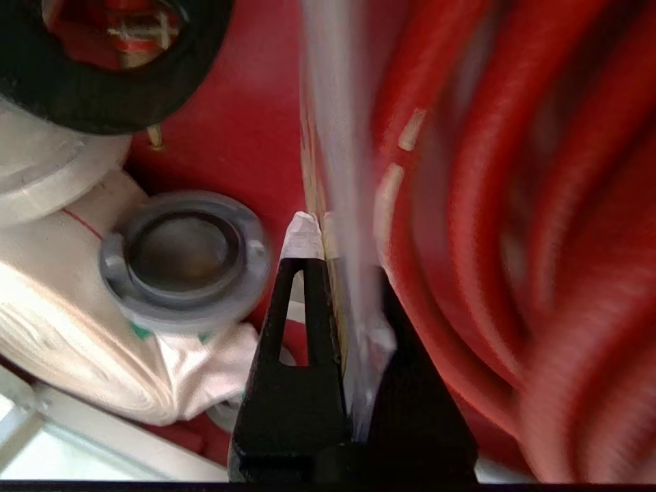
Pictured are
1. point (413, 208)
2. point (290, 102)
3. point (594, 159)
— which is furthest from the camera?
point (290, 102)

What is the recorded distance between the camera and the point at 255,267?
0.907 ft

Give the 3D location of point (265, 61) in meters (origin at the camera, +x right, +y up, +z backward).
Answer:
(-0.033, 0.096, -0.228)

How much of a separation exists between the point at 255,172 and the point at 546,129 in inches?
7.54

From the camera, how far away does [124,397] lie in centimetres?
38.1

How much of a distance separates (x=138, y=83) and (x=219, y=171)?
17.5cm

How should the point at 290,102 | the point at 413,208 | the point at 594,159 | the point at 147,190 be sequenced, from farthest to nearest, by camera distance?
the point at 147,190
the point at 290,102
the point at 413,208
the point at 594,159

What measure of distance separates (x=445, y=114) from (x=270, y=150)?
0.145 metres

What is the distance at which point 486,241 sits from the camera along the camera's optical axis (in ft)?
0.565

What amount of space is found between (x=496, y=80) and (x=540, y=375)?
0.087 m

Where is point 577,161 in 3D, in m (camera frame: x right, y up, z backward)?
(0.065, 0.022, -0.121)

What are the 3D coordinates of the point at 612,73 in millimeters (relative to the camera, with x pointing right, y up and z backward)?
(66, 40, -109)

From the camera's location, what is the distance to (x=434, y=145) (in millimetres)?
161

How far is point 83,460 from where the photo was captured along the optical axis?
0.399 m

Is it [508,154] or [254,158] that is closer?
[508,154]

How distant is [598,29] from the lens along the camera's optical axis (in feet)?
0.366

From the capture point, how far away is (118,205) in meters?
0.294

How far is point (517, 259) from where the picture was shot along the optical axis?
0.613 feet

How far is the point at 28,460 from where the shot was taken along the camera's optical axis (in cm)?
39.6

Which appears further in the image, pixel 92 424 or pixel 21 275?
pixel 92 424

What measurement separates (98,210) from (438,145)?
226 mm

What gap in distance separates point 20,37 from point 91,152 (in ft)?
0.370
